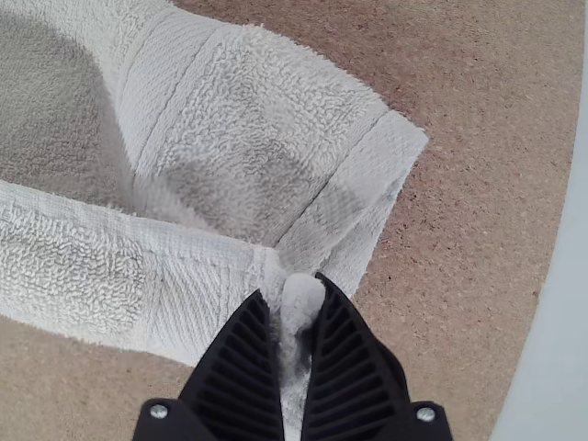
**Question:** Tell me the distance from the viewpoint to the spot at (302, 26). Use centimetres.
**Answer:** 17.3 cm

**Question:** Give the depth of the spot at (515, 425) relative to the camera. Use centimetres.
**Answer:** 19.0 cm

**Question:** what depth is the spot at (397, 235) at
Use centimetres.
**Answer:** 18.0 cm

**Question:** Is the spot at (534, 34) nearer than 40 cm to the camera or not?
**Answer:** Yes

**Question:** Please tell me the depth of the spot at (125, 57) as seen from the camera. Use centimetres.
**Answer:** 15.7 cm

